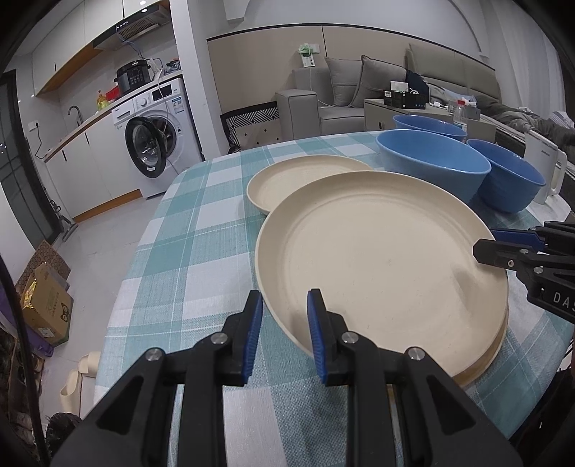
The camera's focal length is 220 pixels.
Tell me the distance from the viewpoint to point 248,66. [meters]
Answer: roughly 1.507 m
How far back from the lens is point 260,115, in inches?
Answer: roughly 71.8 in
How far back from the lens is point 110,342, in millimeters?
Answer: roughly 168 mm
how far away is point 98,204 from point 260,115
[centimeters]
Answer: roughly 184.0 cm
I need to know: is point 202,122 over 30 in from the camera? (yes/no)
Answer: yes
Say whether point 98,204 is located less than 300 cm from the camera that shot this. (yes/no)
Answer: yes
